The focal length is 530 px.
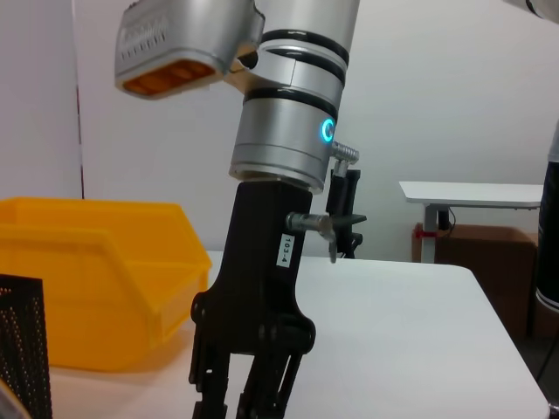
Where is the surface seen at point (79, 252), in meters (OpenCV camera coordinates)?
(-0.147, 0.031, 0.405)

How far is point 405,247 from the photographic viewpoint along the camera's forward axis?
2801 mm

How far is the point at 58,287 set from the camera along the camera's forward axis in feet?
1.377

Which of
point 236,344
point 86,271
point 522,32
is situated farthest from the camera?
point 522,32

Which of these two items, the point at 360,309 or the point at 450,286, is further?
the point at 450,286

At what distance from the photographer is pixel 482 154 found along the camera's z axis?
2654 millimetres

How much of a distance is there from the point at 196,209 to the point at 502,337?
499 millimetres

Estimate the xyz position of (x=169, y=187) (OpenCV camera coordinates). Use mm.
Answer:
(-166, -40, 852)

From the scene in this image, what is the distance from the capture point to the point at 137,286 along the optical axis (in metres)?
0.399

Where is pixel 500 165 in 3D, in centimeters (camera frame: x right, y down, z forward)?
(111.7, -23.0, 265.1)

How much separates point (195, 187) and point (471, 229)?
194.4cm

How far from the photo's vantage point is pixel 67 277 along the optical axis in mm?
415

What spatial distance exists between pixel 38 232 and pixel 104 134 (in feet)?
1.550

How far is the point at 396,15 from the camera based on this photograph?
260.7 cm

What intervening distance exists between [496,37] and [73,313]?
2614 mm

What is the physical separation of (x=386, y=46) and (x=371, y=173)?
629 mm

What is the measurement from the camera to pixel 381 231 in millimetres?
2812

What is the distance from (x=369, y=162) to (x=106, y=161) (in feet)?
6.741

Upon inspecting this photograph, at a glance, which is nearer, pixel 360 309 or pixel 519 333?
pixel 360 309

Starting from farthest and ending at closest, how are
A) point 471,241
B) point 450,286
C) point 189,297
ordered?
1. point 471,241
2. point 450,286
3. point 189,297

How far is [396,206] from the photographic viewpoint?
109.11 inches

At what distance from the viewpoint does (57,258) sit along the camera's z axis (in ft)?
1.353

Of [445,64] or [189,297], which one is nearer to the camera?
[189,297]
